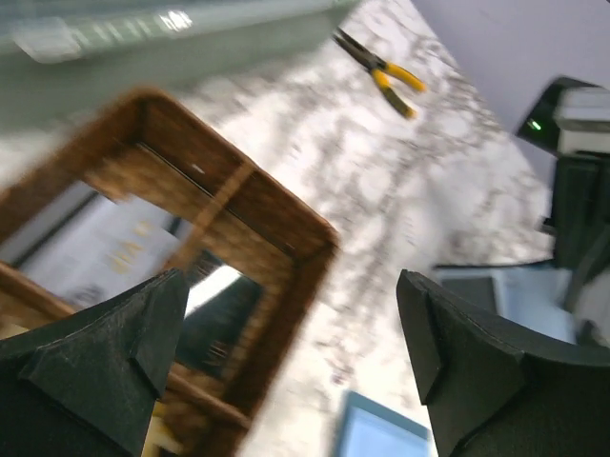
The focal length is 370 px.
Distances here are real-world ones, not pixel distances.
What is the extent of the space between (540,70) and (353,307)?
0.568 metres

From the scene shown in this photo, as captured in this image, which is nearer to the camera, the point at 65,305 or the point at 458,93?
the point at 65,305

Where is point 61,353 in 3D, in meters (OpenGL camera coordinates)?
(-0.048, -0.024, -0.072)

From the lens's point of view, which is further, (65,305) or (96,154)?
(96,154)

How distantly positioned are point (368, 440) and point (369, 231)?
0.690 ft

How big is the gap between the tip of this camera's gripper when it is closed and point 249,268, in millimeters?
190

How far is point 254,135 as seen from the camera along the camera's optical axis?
0.394 m

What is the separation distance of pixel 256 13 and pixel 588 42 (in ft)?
1.883

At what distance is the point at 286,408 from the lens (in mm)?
309

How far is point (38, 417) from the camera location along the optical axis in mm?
67

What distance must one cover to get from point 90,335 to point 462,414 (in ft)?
0.285

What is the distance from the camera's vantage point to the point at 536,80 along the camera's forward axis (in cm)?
65.0

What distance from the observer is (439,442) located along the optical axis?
0.102 m

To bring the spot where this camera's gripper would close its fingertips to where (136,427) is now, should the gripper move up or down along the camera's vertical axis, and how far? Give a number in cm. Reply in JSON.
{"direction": "down", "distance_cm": 3.6}

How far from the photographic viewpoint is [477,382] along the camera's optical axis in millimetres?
80

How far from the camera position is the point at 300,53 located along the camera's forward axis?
0.479 meters

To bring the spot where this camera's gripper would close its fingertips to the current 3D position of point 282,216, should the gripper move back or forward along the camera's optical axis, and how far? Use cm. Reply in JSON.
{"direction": "forward", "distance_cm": 16.3}

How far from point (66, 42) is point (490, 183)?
0.584m

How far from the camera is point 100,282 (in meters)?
0.269

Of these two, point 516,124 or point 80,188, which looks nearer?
point 80,188

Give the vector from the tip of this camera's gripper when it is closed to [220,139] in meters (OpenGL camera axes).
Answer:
(-0.058, 0.088, -0.126)

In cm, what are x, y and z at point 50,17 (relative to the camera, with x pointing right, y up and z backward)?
(-14.2, 11.9, -20.3)

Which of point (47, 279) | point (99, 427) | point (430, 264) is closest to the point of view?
point (99, 427)

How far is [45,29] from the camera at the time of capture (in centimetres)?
20.2

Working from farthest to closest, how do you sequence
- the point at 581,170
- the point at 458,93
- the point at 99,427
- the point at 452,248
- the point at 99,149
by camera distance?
the point at 458,93 → the point at 452,248 → the point at 581,170 → the point at 99,149 → the point at 99,427

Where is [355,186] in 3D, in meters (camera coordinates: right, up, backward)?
(0.056, 0.056, -0.442)

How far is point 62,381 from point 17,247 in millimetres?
234
